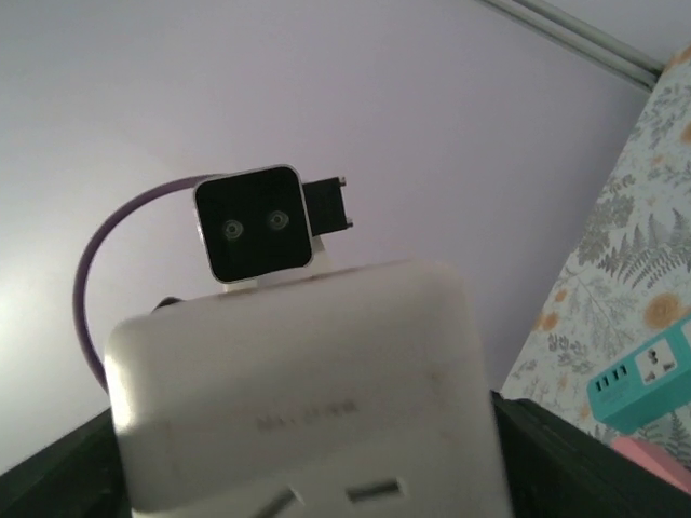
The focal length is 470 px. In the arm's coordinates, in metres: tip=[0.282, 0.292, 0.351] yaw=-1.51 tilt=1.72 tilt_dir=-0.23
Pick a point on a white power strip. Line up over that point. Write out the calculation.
White power strip: pixel (297, 389)
Where the gripper would land: right of the image
Gap right in the image ~ 0.012 m (as if seen from straight overhead; perspective puts the point's pixel left of the landing spot)
Gap up in the image ~ -0.018 m
Image right, in the arm's axes = (cos(yaw), sin(yaw)) = (cos(-1.51), sin(-1.51)) = (0.061, -0.998)
Image up, in the arm's axes = (-sin(yaw), cos(yaw)) = (0.998, 0.061)
Move = gap right * image right + gap up * image up = 0.012 * (0.061, -0.998) + (-0.018) * (0.998, 0.061) = (-0.017, -0.013) m
Goal = tip + move = (0.282, 0.292) + (-0.017, -0.013) = (0.265, 0.279) m
Distance to move = sqrt((-0.017)**2 + (-0.013)**2) = 0.021 m
Lined up already (within 0.02 m)? 0.021 >= 0.02, so no
